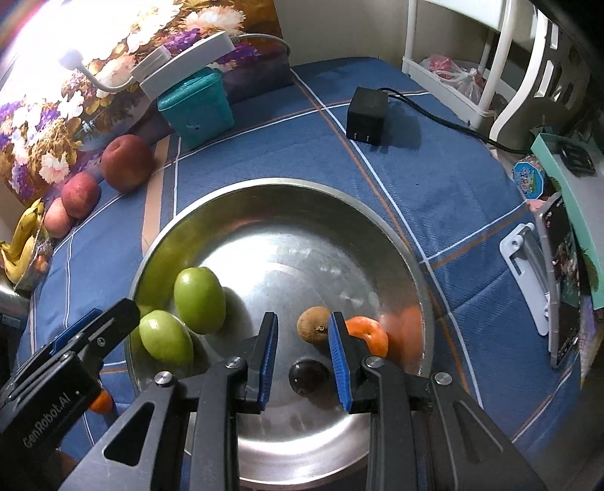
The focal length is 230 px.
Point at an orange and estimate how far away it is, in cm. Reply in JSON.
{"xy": [363, 328], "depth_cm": 13.1}
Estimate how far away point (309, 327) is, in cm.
14.3
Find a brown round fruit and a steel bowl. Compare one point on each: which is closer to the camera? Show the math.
Brown round fruit: pixel (313, 323), depth ≈ 14.4 cm
Steel bowl: pixel (286, 246), depth ≈ 18.4 cm
Depths: 14.4 < 18.4
Answer: brown round fruit
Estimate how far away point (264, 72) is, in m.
0.245
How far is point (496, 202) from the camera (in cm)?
17.5
